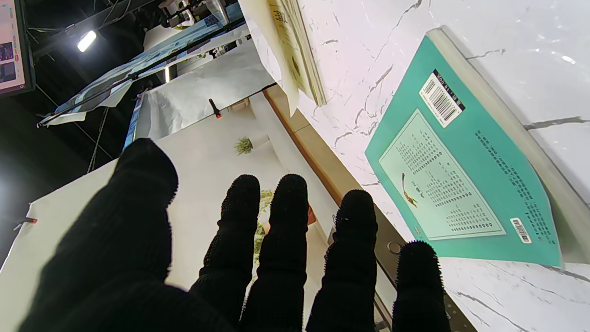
Q1. the depth at point <523, 134>? No need to be exact.
A1. 14 cm

Q2. How far is point <417, 115> from where the picture was taken? No need to be exact.
A2. 21 cm

Q3. Let me know the depth of point <553, 178>. No need to be exact.
A3. 14 cm

Q4. Please tell me the depth of point <31, 99> as seen from the camera. No need to be exact.
A4. 300 cm

Q5. Is point <53, 132> less than 160 cm away from where the picture was taken?
A5. no

Q6. Verify: point <196, 83> has smaller depth from the camera than point <3, 277>.
A6. no

